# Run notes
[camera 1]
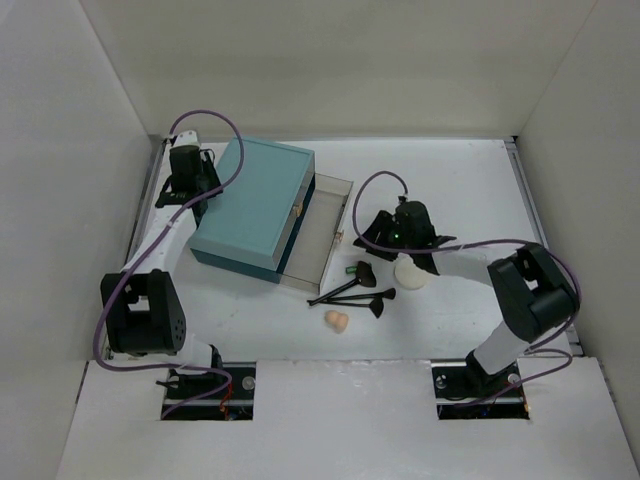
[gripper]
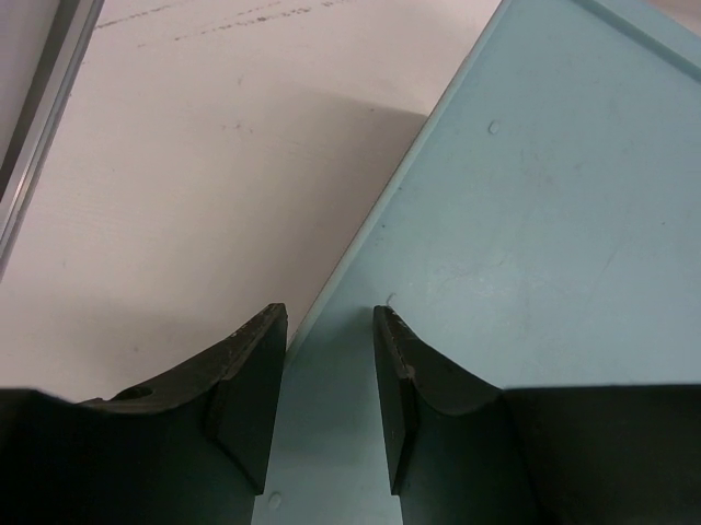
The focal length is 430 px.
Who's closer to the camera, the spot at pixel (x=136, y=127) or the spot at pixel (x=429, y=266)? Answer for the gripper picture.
the spot at pixel (x=429, y=266)

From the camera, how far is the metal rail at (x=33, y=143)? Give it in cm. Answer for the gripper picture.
32.7 cm

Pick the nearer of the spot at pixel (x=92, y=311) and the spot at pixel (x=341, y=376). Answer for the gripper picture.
the spot at pixel (x=341, y=376)

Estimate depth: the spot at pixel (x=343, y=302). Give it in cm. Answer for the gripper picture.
14.9 cm

